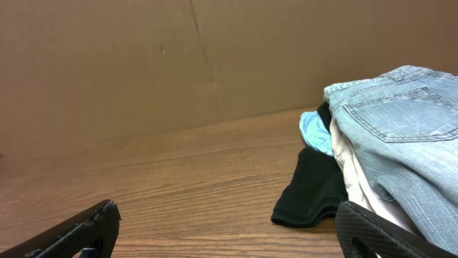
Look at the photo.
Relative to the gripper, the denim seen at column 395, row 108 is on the right.
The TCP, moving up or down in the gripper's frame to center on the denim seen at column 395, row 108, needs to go 42 millimetres down.
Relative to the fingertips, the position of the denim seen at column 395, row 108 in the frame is higher.
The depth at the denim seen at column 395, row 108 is 334 millimetres.
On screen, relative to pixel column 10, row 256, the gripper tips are higher.
